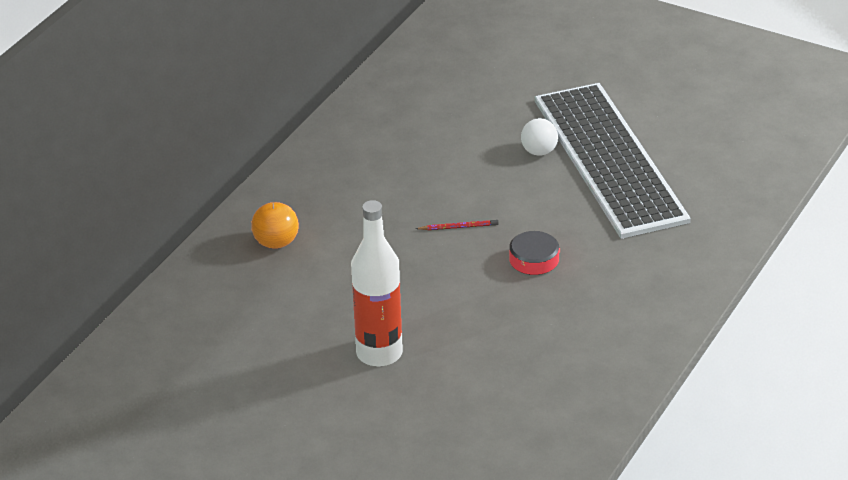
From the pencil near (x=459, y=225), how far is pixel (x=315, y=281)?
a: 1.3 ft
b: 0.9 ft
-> b
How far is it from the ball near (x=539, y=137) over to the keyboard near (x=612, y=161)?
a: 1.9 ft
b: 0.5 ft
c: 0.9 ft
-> b
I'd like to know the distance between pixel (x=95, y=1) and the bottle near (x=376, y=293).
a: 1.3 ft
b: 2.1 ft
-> b
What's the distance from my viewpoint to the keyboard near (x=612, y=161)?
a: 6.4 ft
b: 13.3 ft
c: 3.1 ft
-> b
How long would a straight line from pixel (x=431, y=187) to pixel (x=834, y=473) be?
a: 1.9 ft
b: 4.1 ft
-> b
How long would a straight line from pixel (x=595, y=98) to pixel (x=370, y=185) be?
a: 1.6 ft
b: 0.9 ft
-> a
